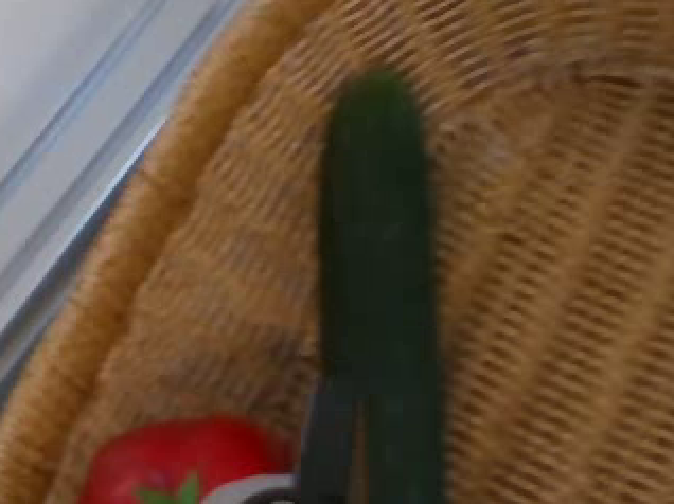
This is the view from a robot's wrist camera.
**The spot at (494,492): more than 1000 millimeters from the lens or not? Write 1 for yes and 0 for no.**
0

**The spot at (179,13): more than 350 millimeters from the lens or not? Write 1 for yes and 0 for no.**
1

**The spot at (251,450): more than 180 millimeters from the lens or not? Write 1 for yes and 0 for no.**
1

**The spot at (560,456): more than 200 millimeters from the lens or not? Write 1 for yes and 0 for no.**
1

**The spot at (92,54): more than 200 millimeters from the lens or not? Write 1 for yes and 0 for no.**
1

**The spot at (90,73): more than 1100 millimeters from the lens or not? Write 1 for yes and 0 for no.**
0

